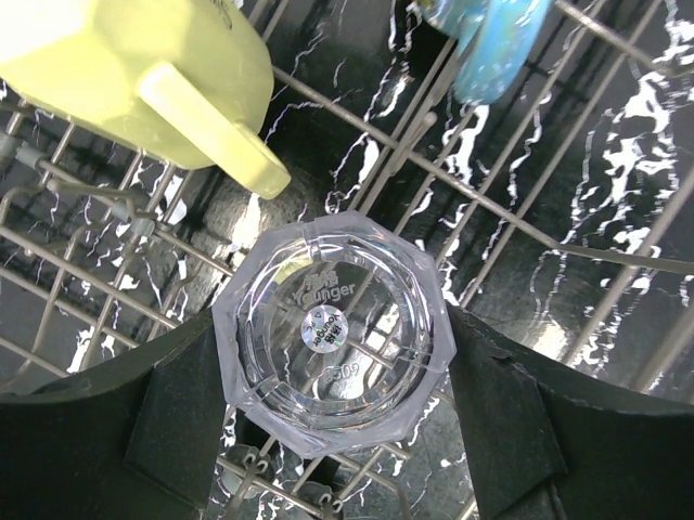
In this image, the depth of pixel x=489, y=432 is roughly 11 cm.
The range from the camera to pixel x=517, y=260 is 27 cm.
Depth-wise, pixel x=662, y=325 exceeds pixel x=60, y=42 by 16 cm.
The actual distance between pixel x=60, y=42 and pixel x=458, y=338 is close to 14 cm.
